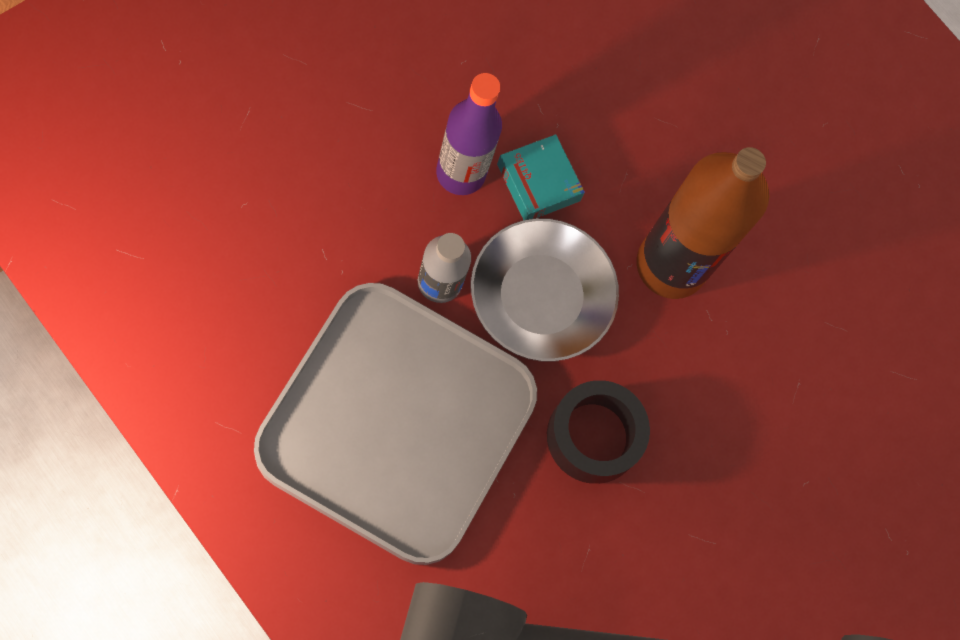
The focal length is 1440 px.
| the tray at (396, 423) range from camera | 1.62 metres |
| the plate at (544, 289) depth (from camera) | 1.69 metres |
| the bottle at (470, 138) z-depth | 1.57 metres |
| distance the tray at (396, 423) to the bottle at (470, 138) | 0.33 metres |
| range to the box at (540, 178) | 1.70 metres |
| the spot at (859, 435) observed depth | 1.69 metres |
